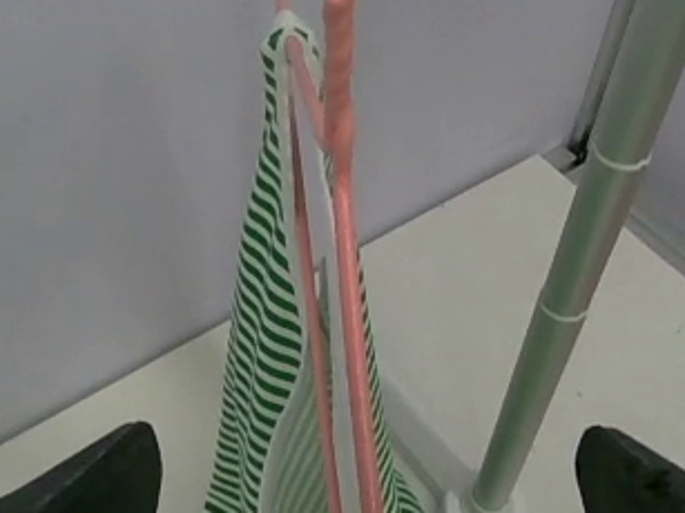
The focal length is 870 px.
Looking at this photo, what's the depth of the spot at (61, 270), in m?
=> Estimated at 0.541 m.
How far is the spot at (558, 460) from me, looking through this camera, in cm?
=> The camera is 61.2 cm from the spot at (558, 460).
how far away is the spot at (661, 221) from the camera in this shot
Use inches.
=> 32.0 in or so.
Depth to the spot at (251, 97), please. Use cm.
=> About 54.9 cm from the camera.
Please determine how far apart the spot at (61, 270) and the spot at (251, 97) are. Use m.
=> Looks like 0.158 m.
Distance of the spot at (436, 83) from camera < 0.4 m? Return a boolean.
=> false
